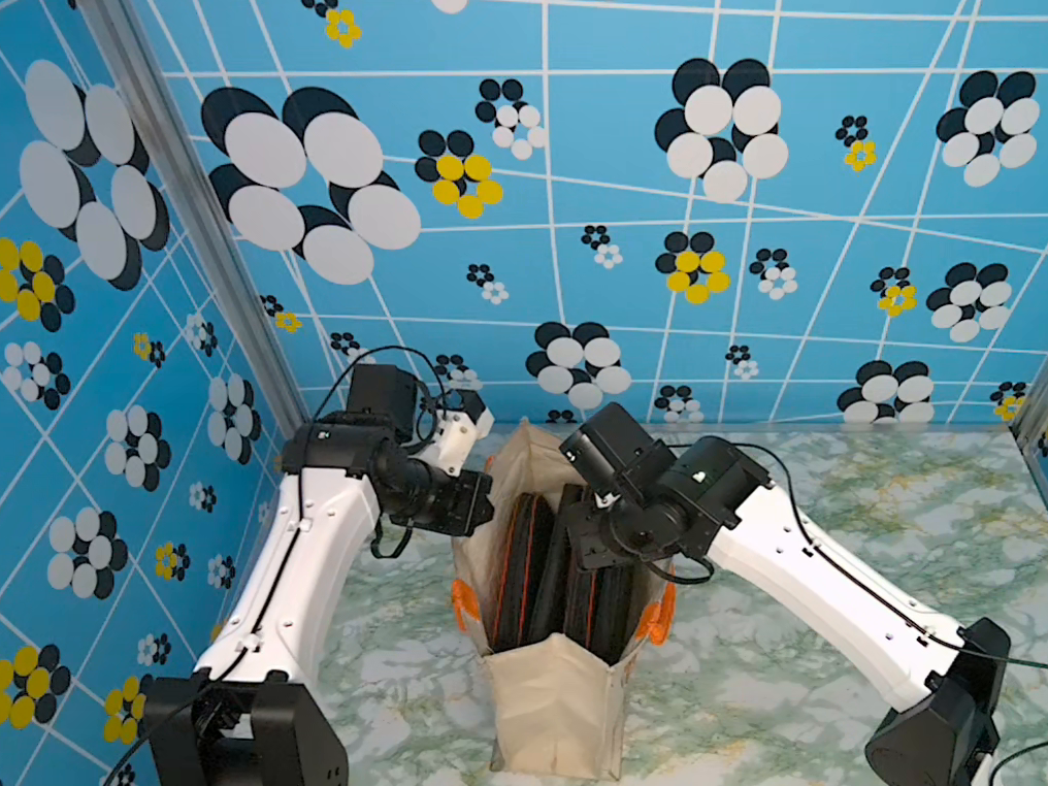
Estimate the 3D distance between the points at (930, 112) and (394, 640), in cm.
92.3
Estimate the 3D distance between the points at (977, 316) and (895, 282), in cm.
14.2
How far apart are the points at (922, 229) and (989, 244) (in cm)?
9.5
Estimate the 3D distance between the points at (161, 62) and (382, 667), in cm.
74.0
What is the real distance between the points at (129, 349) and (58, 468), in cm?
17.7
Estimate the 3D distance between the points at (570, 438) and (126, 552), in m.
0.571
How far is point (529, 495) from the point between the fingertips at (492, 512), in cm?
9.0
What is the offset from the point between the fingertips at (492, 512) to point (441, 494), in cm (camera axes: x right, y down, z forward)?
-3.0, -1.9, -11.7
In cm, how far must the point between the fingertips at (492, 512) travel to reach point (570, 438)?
25.3
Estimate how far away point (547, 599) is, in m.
0.835
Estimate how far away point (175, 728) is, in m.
0.444
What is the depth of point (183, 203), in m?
0.930
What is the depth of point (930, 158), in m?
0.928
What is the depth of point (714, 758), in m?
0.894
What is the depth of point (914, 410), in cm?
124.3
